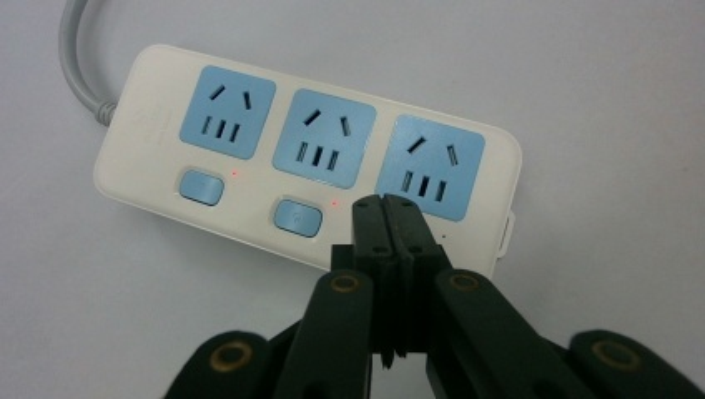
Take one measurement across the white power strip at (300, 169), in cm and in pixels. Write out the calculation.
Real span ≈ 16.7 cm
Edges: (112, 121), (510, 223)
Span in pixels = sqrt((510 - 112)^2 + (223 - 121)^2) = 411 px
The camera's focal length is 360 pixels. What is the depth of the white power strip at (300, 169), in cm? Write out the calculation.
Depth = focal length * real span / span in pixels = 360 * 16.7 / 411 = 14.6 cm
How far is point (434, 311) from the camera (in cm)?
7.3
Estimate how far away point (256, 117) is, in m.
0.146
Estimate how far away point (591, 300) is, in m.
0.151
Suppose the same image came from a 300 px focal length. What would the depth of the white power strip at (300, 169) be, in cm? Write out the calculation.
Depth = focal length * real span / span in pixels = 300 * 16.7 / 411 = 12.2 cm
